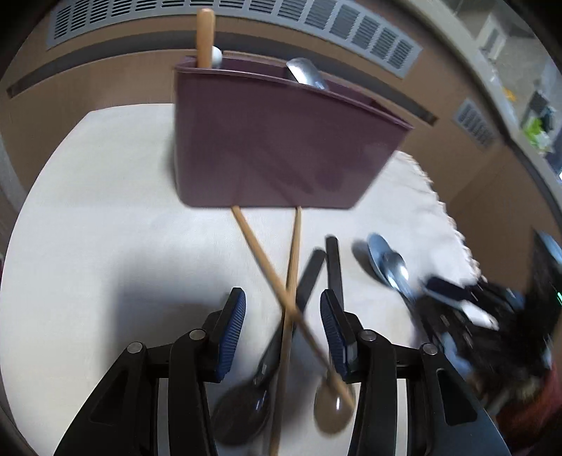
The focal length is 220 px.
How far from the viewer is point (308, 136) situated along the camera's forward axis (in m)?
0.13

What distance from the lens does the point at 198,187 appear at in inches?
5.69

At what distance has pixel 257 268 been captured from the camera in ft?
0.50

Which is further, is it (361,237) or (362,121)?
(361,237)

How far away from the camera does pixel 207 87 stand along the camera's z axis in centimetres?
8.5

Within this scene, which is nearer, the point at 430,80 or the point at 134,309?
the point at 134,309

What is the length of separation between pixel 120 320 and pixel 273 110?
15.8 centimetres

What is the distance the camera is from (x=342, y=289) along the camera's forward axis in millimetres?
165

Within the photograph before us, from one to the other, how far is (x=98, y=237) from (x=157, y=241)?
2.07 inches

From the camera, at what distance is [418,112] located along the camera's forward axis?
32.2 centimetres

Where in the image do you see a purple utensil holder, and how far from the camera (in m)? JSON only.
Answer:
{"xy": [274, 140], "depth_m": 0.126}

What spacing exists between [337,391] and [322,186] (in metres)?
0.16

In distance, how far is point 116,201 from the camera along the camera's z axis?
0.14m

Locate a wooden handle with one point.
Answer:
(204, 36)

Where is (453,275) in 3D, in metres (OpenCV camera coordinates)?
(0.240, 0.053, 0.227)

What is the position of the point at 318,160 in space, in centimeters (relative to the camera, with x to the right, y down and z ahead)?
(2.7, -5.6, 15.0)

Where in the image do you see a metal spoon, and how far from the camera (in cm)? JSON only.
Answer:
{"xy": [306, 74], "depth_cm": 14.4}

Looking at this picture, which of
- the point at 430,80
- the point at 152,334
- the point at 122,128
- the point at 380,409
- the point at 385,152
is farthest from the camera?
the point at 430,80

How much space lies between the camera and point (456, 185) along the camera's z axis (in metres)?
0.55

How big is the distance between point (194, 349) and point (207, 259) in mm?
85
